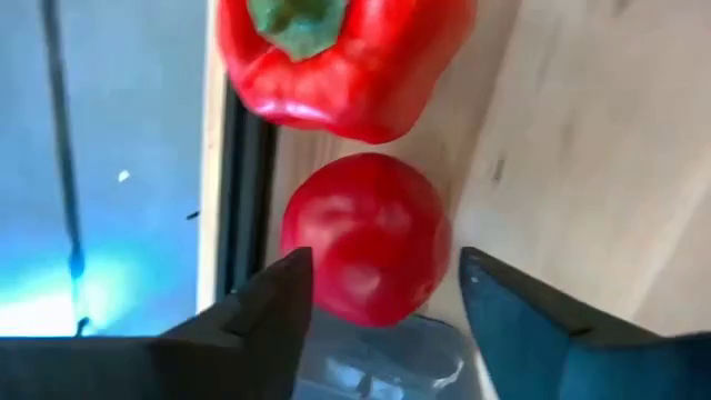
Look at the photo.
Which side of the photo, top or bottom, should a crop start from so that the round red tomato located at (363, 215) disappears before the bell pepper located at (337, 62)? Bottom
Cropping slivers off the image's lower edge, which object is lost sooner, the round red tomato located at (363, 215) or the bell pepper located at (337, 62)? The round red tomato
